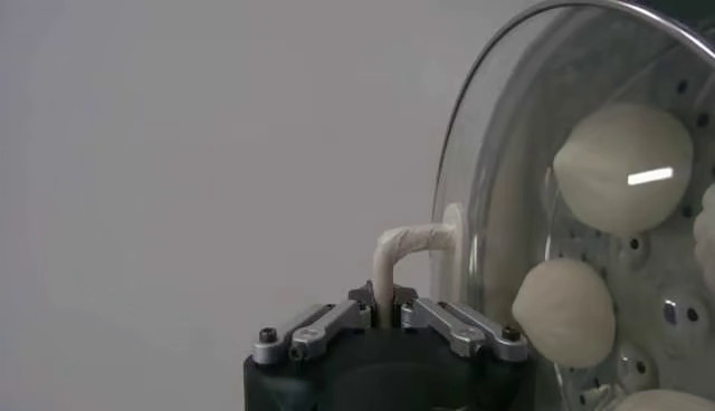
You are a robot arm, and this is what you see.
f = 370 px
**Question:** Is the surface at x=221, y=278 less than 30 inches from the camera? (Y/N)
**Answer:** Y.

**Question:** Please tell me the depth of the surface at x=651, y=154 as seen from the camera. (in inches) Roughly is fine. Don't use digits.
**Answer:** Seven inches.

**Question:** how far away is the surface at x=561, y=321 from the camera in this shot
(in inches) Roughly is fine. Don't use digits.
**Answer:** Nine inches.

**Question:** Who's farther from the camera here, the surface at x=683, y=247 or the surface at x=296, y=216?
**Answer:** The surface at x=296, y=216.

